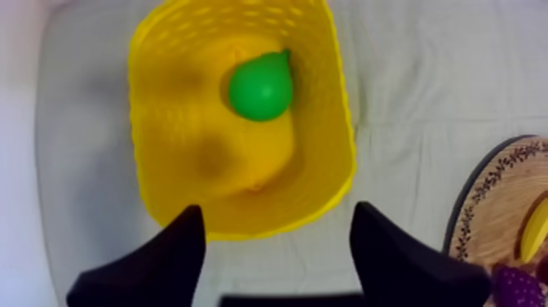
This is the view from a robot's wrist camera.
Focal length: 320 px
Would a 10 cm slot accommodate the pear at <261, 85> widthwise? Yes
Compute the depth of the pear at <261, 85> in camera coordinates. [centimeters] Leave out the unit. 31
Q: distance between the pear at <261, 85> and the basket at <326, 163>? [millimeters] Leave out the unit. 102
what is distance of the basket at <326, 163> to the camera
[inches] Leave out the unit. 12
